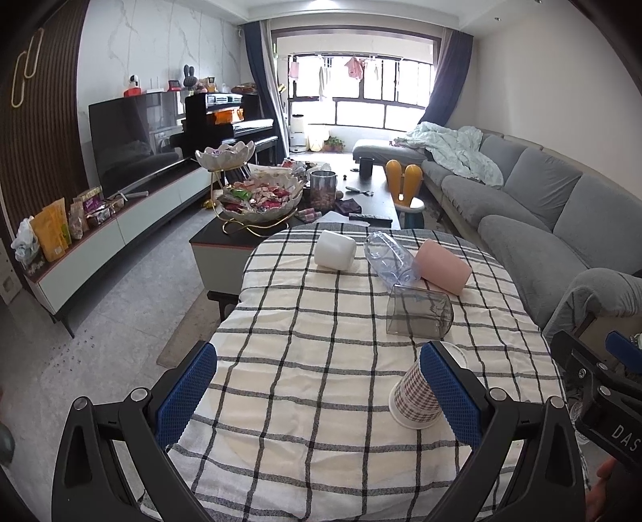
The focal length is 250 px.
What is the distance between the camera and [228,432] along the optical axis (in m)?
0.23

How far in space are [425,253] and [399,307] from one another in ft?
0.47

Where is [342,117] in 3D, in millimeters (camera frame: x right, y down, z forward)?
(458, -2945, 3997)

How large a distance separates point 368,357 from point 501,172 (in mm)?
2161

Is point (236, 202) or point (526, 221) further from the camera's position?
point (526, 221)

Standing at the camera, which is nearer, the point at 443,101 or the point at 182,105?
the point at 182,105

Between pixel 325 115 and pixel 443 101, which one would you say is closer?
pixel 443 101

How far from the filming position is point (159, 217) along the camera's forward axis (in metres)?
1.49

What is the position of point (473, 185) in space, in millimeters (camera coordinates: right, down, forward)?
(1047, -592, 1353)

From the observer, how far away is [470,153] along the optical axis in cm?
177.2

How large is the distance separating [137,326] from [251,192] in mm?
854

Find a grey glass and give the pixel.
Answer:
(419, 315)

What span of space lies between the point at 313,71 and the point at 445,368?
4811 millimetres

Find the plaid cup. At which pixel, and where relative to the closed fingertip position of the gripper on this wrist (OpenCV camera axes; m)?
[415, 396], offset (0.099, 0.090, 0.084)

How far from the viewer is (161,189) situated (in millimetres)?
1444

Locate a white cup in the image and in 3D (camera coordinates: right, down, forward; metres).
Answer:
(335, 250), at (0.030, -0.041, 0.441)

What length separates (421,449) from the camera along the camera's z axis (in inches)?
8.21

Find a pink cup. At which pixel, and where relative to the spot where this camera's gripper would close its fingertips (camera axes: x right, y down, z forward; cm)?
(441, 267), offset (22.3, -4.4, 27.6)

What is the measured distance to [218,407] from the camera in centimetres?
25.0

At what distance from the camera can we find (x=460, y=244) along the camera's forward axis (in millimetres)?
566

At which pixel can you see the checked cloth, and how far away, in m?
[305, 329], 0.357 m

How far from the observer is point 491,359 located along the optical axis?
0.30m

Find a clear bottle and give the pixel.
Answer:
(389,259)
